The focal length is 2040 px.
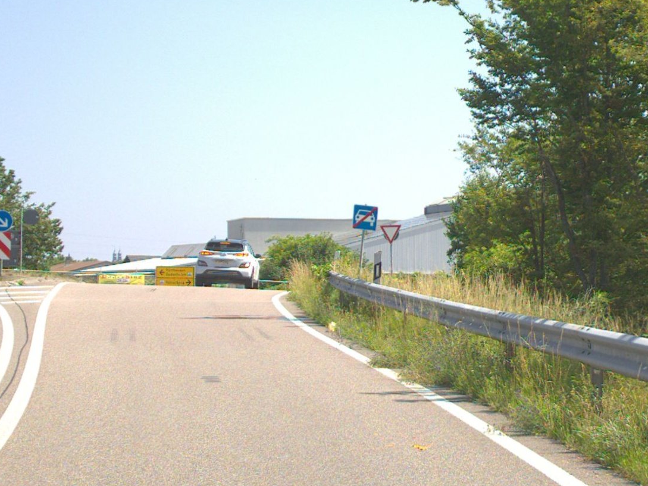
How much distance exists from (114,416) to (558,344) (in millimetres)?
4169

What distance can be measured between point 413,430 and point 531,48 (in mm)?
21180

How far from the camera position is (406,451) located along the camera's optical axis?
577 inches

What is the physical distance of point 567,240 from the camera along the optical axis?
141 ft

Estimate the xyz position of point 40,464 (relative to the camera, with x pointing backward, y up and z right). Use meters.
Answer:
(-13.85, -1.49, -1.92)

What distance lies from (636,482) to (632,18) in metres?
21.3

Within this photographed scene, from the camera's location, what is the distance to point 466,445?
48.7 feet

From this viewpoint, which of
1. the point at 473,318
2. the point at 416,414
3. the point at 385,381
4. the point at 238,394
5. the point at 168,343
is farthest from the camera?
the point at 168,343

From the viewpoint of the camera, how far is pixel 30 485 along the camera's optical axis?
12.8 metres

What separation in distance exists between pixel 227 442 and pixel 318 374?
22.9 ft

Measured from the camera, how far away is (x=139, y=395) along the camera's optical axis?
19569 mm

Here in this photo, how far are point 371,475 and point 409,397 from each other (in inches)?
244

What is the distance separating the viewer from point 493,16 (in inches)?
1481

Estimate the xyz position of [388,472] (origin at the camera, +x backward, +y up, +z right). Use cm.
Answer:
(-1334, -149, 43)

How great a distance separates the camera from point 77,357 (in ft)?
82.8

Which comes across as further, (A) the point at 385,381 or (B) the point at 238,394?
(A) the point at 385,381

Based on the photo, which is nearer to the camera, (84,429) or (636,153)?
(84,429)

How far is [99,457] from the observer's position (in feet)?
47.1

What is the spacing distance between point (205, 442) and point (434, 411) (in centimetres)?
317

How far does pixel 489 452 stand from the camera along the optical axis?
14429mm

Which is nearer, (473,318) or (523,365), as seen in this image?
(523,365)

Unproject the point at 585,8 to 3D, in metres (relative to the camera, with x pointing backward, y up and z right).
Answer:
(-34.73, 3.99, 4.47)

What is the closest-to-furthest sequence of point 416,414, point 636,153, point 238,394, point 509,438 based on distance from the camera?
point 509,438
point 416,414
point 238,394
point 636,153
